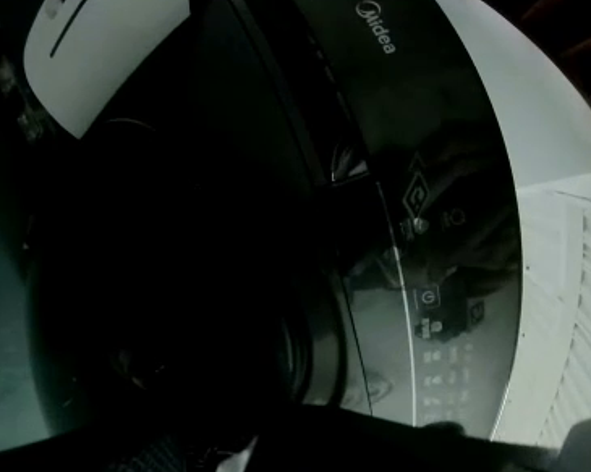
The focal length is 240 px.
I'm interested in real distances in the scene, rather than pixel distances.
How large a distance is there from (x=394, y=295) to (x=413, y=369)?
0.072 m

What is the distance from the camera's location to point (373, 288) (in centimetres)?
17.9

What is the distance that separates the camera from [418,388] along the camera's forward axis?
185 millimetres

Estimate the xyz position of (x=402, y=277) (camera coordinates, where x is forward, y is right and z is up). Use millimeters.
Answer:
(172, 76, -27)

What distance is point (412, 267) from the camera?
169mm

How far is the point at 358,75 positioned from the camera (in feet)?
0.512

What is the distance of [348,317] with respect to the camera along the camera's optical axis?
0.620 feet

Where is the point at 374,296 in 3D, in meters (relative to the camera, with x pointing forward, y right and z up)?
(0.180, 0.060, -0.043)

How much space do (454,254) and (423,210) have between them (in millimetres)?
36

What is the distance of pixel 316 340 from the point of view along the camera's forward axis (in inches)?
7.66

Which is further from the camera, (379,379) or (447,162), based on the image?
(379,379)

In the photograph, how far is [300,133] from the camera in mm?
172

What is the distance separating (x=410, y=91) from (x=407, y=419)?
0.271m

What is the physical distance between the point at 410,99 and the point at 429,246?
0.310 ft

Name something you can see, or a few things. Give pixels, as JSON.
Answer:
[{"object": "control panel", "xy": [363, 49]}, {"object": "dark door", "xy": [187, 307]}]

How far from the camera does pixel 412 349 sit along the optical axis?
0.179m

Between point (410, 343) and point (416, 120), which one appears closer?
point (416, 120)
